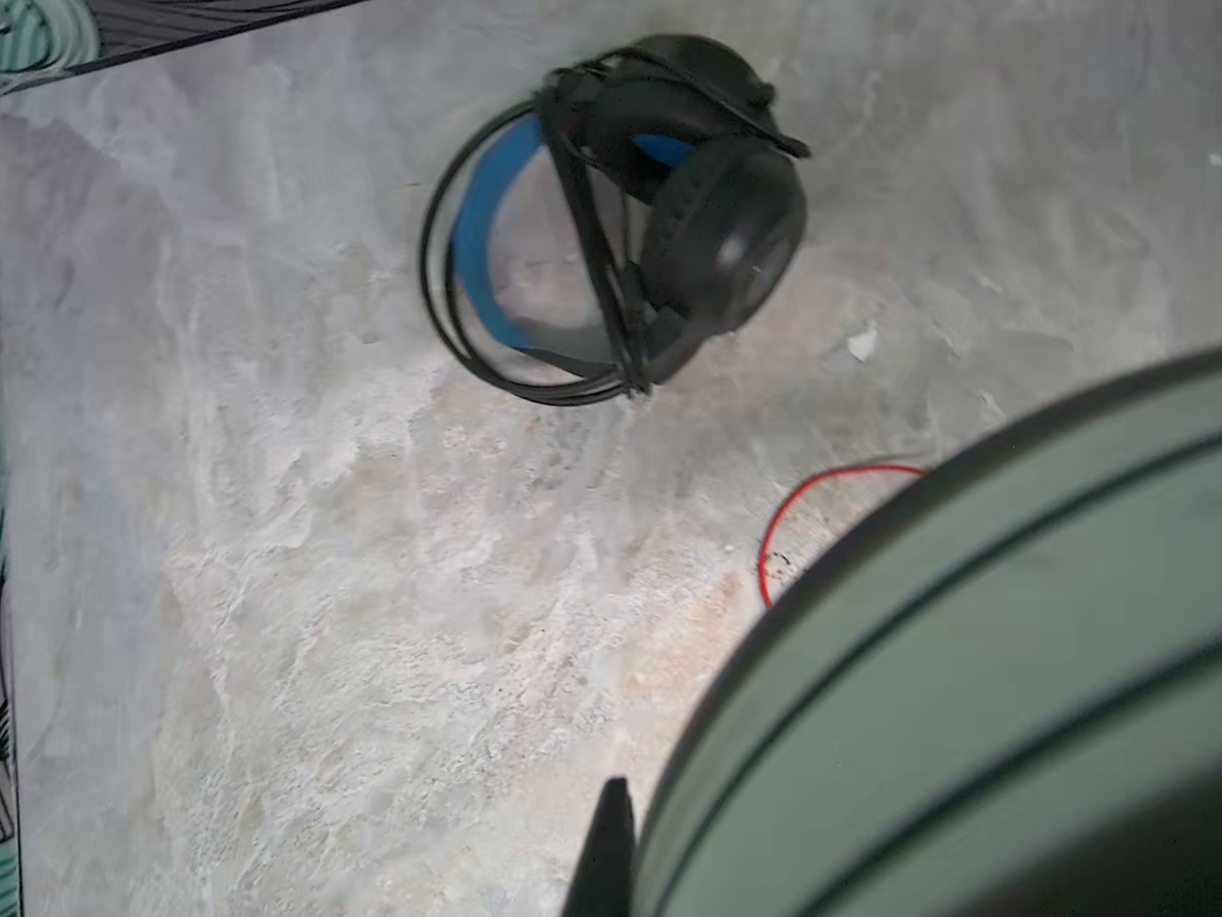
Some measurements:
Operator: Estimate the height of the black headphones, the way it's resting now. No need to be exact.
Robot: 10 cm
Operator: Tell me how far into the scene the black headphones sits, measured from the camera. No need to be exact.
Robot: 31 cm
